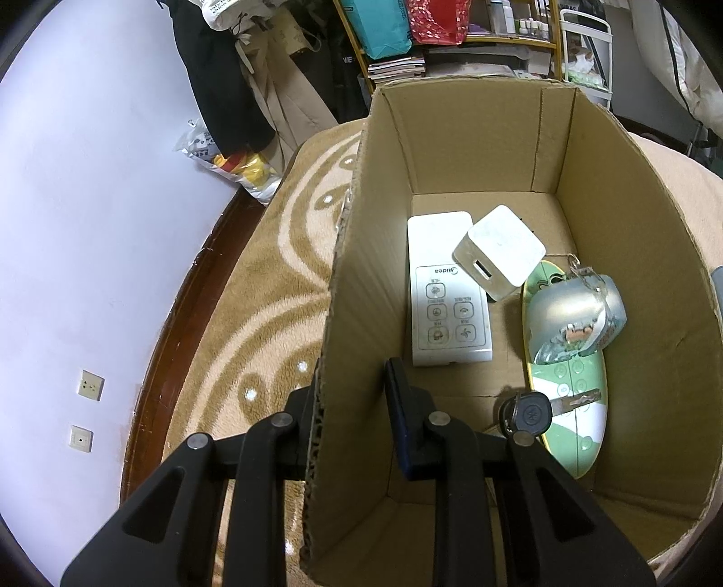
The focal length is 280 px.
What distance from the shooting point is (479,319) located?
0.508 feet

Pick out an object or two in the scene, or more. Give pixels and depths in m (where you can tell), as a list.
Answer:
- green oval remote (574, 442): 0.105 m
- wall (91, 203)
- white cube charger (499, 251): 0.144 m
- black-headed key (531, 411): 0.117 m
- white remote (447, 294): 0.166 m
- silver mouse (574, 323): 0.102 m

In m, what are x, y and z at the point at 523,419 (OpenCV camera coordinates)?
(0.087, 0.065, 0.116)

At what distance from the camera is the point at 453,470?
0.06 m

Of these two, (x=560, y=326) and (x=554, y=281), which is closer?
(x=560, y=326)

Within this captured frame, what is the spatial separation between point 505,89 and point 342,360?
18.5 centimetres

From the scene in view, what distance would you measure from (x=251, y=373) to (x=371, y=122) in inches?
8.24

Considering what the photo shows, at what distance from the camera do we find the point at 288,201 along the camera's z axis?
0.33 meters

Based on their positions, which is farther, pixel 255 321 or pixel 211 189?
pixel 211 189

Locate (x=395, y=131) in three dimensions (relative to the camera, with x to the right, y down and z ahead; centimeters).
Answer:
(2.7, -11.5, 17.1)

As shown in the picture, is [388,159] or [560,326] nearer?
[560,326]

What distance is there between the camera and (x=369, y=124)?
0.406 feet

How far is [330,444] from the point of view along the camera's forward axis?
7.3 cm

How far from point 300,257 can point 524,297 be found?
20.2 centimetres

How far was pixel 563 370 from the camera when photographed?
127 mm

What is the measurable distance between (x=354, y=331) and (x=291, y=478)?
0.174 ft

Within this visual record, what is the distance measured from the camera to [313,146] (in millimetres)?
395

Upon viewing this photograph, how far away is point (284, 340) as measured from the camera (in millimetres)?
228
